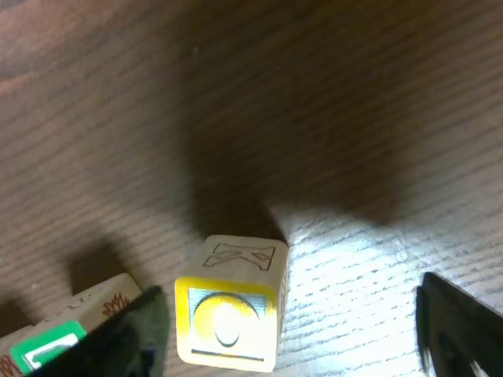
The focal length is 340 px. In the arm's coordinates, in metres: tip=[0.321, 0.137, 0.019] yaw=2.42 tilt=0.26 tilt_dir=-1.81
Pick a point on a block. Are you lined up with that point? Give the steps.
Block: at (231, 284)
Spot straight below the gripper: (284, 311)
Error right in the picture ≈ -0.014 m
Error up in the picture ≈ 0.007 m
Picture right, in the arm's axes = (cos(yaw), sin(yaw)) = (cos(2.42), sin(2.42)) = (-0.751, 0.661)
Picture up, in the arm's axes = (-sin(yaw), cos(yaw)) = (-0.661, -0.751)
Move = error right · picture right + error up · picture up = -0.014 · (-0.751, 0.661) + 0.007 · (-0.661, -0.751) = (0.006, -0.015) m
New position = tip + move = (0.321, 0.137) + (0.006, -0.015) = (0.327, 0.122) m
Distance to move = √(0.006² + (-0.015)²) = 0.016 m
Lined up (within 0.02 m)? 0.016 < 0.02, so yes
